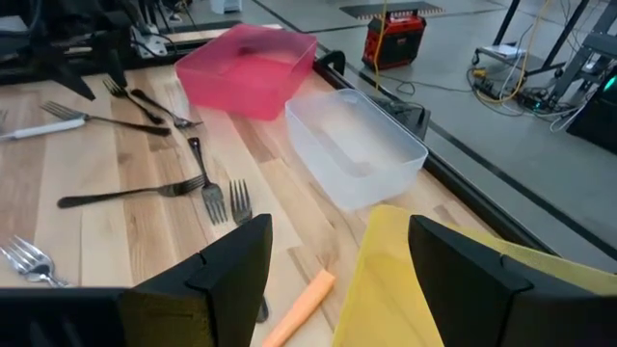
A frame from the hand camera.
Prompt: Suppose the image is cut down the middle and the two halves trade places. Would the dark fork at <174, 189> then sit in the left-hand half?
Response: no

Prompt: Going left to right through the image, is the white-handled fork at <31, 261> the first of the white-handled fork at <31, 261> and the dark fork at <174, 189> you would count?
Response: yes

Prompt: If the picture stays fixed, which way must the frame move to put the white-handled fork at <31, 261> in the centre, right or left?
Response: left

